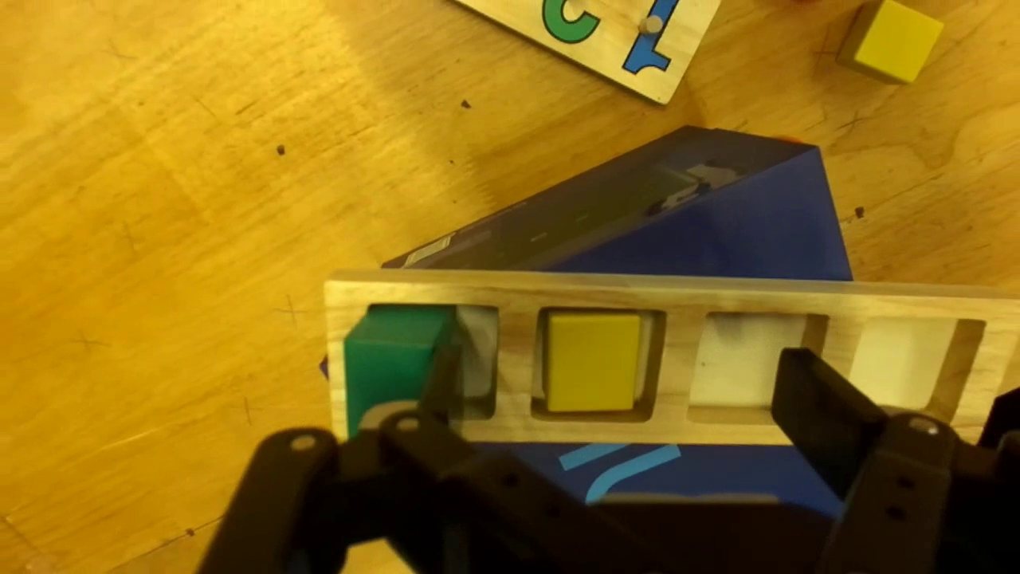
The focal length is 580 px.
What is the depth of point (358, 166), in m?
0.29
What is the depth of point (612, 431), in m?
0.18
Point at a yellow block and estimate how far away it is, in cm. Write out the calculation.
Pixel: (593, 340)
Edge pixels: (544, 361), (637, 361)
Size in the image = 637 - 544 = 93 px
Real size ≈ 2.8 cm
Depth = focal length * real size / size in the image = 580 * 2.8 / 93 = 17.5 cm
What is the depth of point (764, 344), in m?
0.18
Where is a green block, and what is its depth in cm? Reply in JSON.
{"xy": [394, 337], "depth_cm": 15.2}
